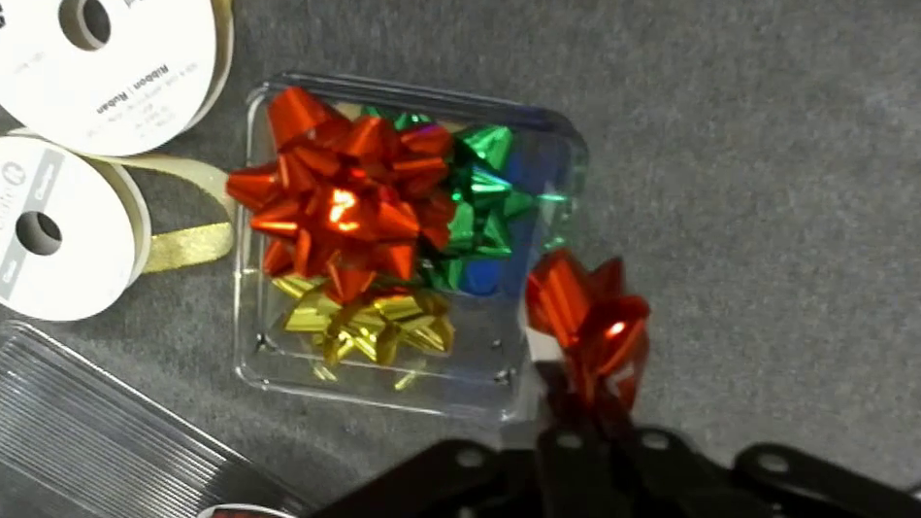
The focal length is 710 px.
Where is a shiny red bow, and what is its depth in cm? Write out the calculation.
Position in the image: (345, 198)
Opposite edges: (234, 173), (447, 229)
Apparent size = √((447 − 234)² + (229 − 173)²) = 220 px
Real size ≈ 6.4 cm
Distance = focal length × real size ÷ apparent size = 710 × 6.4 ÷ 220 = 20.7 cm
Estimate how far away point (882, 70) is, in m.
0.281
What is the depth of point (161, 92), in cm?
27.5
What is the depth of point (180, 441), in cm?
36.8
